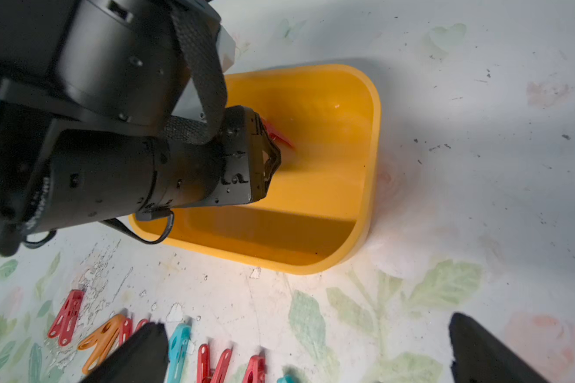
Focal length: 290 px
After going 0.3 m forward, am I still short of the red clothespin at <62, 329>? no
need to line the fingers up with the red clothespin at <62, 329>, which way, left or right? left
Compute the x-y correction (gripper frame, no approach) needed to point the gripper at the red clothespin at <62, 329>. 0.286 m to the left, 0.233 m down
